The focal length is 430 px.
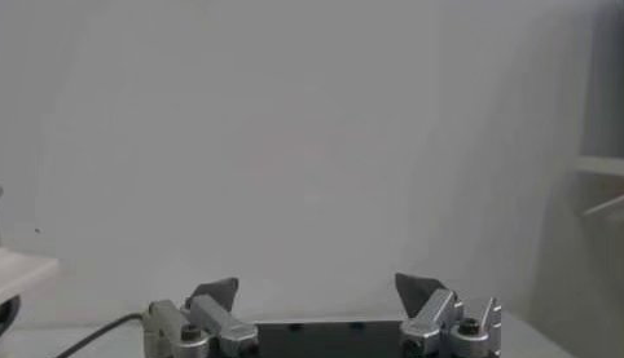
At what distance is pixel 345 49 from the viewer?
1.868ft

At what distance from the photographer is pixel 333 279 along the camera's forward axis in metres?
0.606

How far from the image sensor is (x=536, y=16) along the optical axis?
2.007 feet

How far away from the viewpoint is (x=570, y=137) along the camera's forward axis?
0.644 m

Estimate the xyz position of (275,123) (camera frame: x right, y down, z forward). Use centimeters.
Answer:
(-4.9, -7.3, 56.6)

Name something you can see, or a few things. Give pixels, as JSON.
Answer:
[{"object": "cable", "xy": [97, 334]}]

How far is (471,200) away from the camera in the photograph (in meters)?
0.628

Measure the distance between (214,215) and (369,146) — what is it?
231mm

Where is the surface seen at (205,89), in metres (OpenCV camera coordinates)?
(-0.136, -0.113, 0.545)

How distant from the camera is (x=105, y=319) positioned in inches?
22.13

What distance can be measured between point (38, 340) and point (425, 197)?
0.542m

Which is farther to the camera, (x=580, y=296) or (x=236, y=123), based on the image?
(x=580, y=296)

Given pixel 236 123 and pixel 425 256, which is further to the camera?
pixel 425 256

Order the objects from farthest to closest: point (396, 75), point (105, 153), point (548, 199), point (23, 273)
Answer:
1. point (548, 199)
2. point (396, 75)
3. point (105, 153)
4. point (23, 273)

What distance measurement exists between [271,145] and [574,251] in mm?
503

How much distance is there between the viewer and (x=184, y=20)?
1.733ft

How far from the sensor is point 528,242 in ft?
2.142

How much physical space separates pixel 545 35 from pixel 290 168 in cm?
41.4
